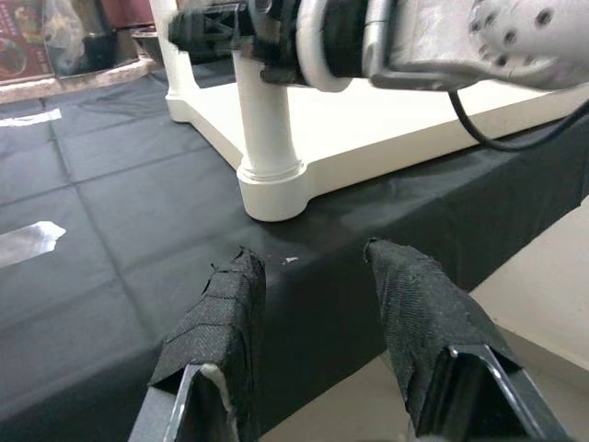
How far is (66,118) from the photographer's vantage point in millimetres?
638

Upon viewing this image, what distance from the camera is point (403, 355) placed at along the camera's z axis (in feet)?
0.262

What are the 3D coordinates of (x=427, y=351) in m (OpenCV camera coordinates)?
(0.024, 0.024, 0.069)

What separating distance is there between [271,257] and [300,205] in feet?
0.173

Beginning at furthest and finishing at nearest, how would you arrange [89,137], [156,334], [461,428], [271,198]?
[89,137] > [271,198] > [156,334] > [461,428]

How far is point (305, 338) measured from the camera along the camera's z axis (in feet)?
0.818

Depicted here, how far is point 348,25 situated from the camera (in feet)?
0.560

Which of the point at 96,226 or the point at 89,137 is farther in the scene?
the point at 89,137

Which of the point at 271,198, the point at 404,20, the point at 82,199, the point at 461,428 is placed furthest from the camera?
the point at 82,199

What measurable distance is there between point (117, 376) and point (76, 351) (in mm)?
31

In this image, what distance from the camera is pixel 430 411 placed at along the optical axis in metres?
0.068

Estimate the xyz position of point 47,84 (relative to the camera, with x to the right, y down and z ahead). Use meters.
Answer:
(-0.704, -0.375, 1.054)

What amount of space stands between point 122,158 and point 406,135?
33.3 centimetres

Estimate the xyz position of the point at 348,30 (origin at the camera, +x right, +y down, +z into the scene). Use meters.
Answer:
(0.023, -0.085, 0.172)

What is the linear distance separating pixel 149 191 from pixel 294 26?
25.2cm

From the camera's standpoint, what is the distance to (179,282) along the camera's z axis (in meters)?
0.252

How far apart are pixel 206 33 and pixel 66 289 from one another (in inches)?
7.50

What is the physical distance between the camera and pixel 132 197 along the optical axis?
367mm

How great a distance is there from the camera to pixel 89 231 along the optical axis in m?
0.318

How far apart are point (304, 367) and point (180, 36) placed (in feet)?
0.713

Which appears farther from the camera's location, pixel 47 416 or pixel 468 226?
pixel 468 226

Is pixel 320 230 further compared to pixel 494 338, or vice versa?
pixel 320 230

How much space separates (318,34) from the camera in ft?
0.579
